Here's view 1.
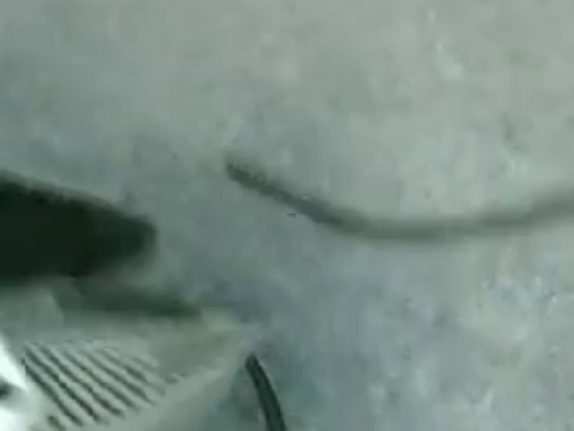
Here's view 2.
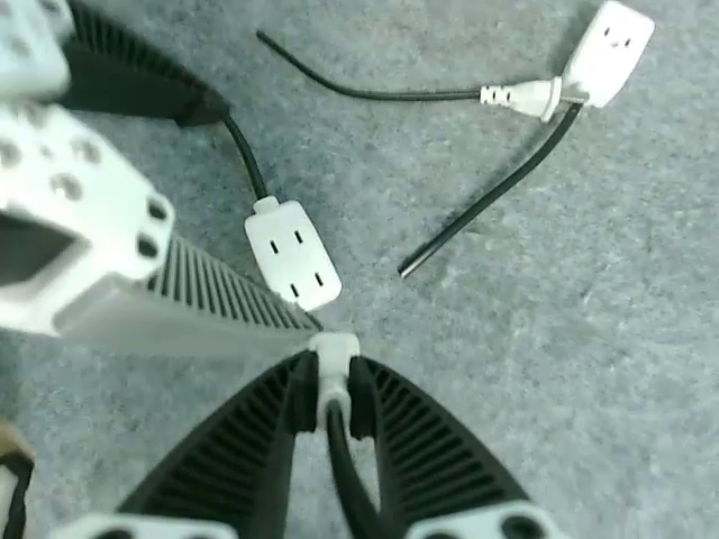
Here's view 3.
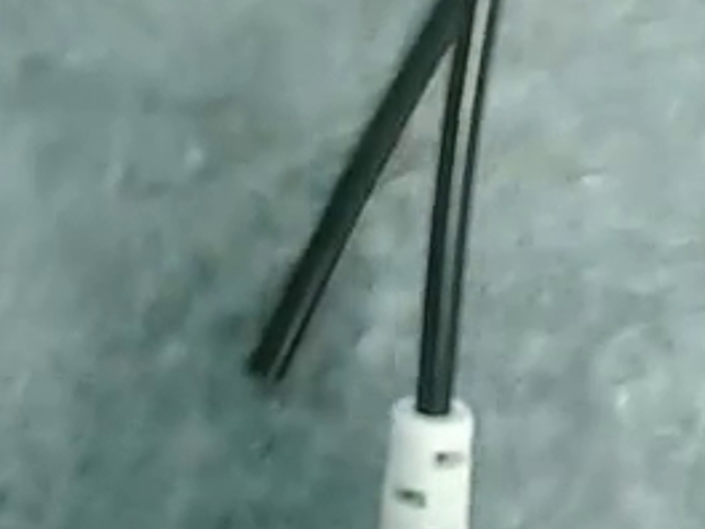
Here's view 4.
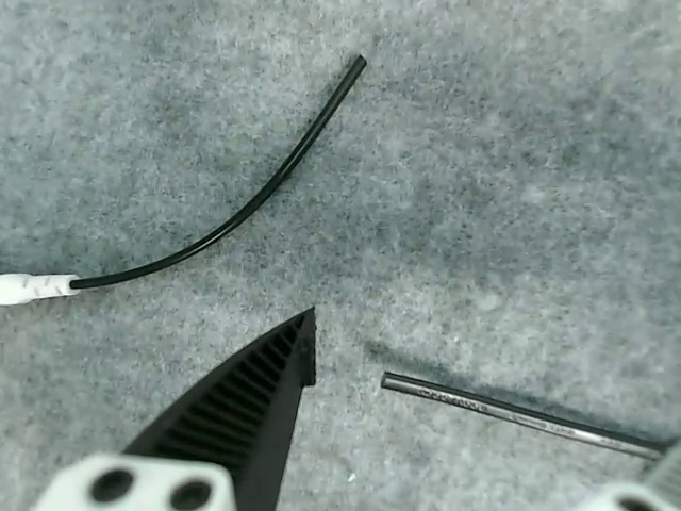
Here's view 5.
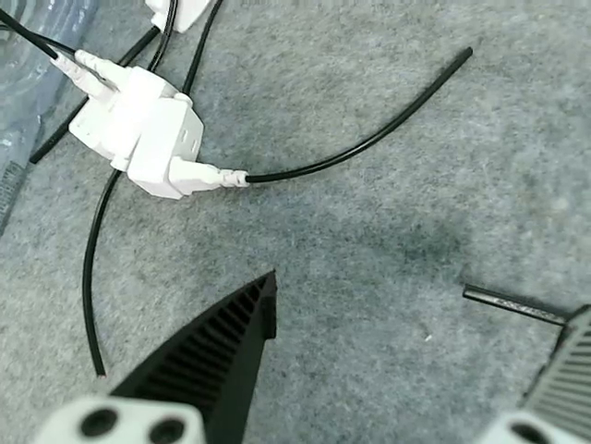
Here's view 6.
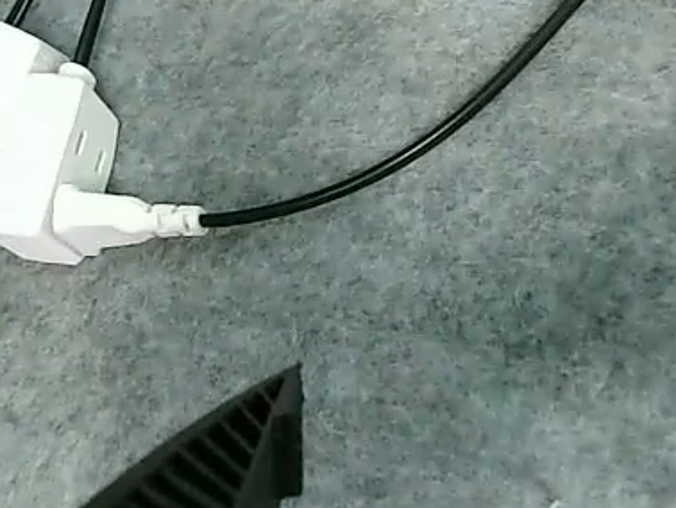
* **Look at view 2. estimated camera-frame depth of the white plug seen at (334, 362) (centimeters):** 12
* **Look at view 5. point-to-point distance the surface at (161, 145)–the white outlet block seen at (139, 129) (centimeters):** 2
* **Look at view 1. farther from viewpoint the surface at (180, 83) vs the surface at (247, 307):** surface at (180, 83)
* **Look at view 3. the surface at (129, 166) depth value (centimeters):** 21
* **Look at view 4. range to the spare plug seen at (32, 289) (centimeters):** 16
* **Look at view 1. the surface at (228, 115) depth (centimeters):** 31
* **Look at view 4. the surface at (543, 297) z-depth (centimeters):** 14
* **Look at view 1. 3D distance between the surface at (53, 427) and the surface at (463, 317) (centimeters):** 15
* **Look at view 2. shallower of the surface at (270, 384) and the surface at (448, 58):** surface at (270, 384)
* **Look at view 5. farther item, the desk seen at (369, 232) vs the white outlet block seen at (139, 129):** white outlet block
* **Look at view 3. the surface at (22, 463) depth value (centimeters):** 19
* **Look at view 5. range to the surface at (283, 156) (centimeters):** 21
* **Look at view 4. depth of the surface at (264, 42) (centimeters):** 16
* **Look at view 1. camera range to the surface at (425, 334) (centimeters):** 26
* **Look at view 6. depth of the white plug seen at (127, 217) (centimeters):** 21
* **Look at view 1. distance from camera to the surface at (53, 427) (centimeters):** 13
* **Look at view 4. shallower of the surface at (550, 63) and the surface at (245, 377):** surface at (245, 377)
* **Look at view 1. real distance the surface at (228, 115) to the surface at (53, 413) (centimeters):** 19
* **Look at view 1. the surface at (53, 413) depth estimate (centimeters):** 14
